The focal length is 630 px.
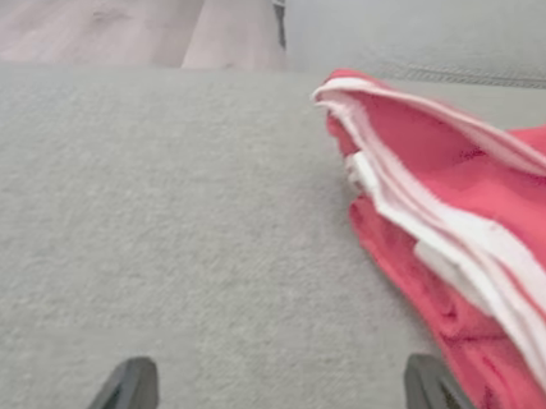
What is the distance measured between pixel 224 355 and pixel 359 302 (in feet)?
0.163

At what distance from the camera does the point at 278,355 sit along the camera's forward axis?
0.181 meters

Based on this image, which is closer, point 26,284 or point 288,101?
point 26,284

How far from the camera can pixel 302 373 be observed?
17.5 cm

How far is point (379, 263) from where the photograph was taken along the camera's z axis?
0.699 feet

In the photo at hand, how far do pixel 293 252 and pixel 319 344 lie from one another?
0.046 metres

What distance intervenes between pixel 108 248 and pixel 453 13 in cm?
56.0

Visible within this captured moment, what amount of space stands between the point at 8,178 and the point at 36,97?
0.105 meters

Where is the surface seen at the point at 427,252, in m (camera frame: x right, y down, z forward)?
(0.048, 0.015, 0.195)

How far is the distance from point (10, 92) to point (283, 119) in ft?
0.509

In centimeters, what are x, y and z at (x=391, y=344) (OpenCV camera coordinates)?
(3.7, 4.3, 18.7)

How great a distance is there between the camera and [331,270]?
0.216 meters

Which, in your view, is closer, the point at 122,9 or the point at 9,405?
the point at 9,405

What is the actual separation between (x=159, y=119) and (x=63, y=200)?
0.293 ft

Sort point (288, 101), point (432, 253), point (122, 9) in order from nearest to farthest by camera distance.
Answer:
point (432, 253)
point (288, 101)
point (122, 9)

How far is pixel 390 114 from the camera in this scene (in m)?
0.241

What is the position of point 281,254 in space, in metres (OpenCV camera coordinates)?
(0.003, 0.018, 0.223)

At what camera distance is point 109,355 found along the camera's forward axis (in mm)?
178

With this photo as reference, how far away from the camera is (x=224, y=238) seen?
23.0 cm

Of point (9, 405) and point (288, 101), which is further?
point (288, 101)

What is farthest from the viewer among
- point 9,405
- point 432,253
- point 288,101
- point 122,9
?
point 122,9

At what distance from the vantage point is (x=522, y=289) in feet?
0.581

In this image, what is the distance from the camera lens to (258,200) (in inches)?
10.04
